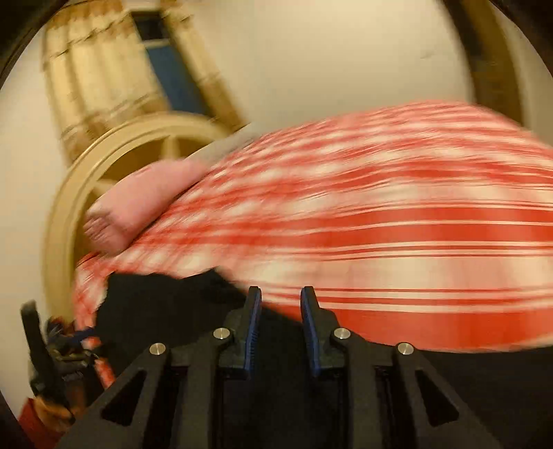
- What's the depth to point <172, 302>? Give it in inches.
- about 10.3 in
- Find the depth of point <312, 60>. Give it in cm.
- about 142.5 cm
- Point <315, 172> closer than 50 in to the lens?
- yes
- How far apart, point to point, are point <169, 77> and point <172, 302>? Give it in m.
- about 1.941 m
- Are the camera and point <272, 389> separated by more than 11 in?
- no
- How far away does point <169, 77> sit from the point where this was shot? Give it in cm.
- about 125.7 cm
